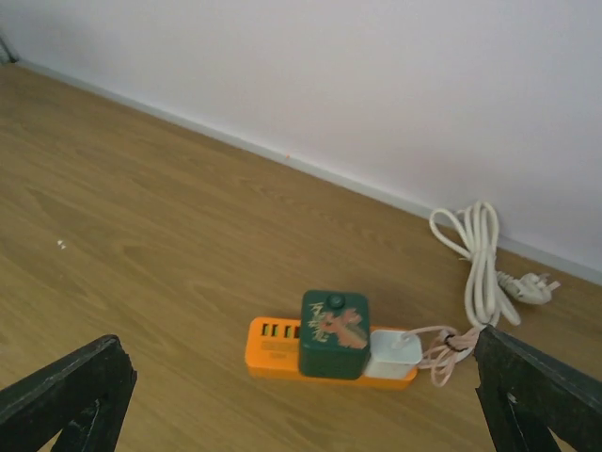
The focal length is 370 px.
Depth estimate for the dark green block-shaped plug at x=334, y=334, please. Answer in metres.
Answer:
0.288 metres
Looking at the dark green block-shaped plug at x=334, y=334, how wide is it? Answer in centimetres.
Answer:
5.5 centimetres
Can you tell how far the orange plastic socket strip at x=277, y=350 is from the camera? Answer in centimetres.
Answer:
34.2 centimetres
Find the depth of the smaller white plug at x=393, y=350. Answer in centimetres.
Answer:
30.2 centimetres
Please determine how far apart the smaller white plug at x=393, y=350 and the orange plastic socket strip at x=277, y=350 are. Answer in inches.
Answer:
4.2 inches
